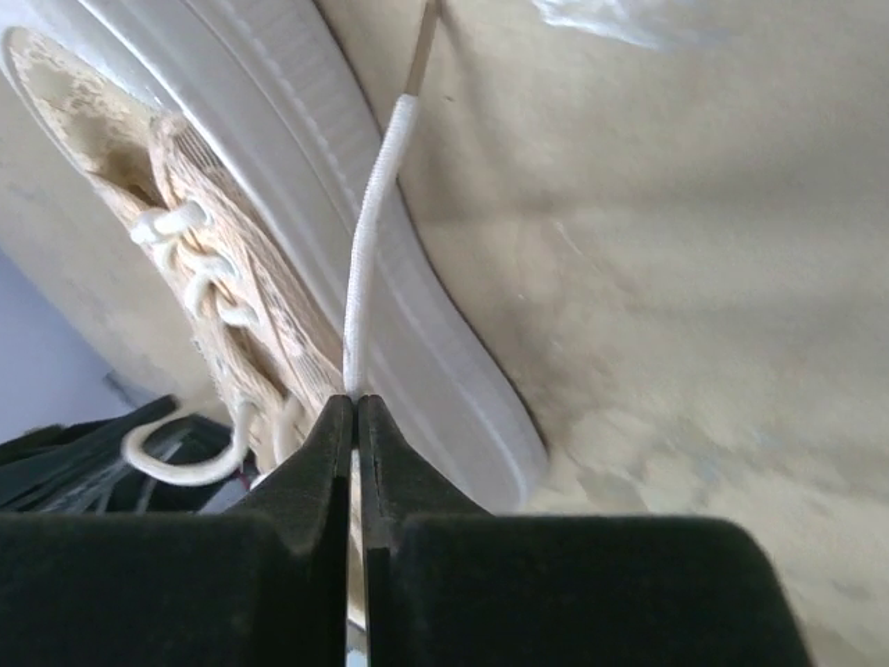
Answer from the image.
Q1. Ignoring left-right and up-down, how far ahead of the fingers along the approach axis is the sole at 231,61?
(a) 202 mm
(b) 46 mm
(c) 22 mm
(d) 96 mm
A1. (b) 46 mm

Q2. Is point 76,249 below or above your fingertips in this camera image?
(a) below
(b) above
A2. (b) above

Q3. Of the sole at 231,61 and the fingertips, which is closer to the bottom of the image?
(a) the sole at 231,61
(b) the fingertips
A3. (b) the fingertips

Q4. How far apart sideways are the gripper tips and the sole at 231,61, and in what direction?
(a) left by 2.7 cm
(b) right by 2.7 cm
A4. (a) left by 2.7 cm

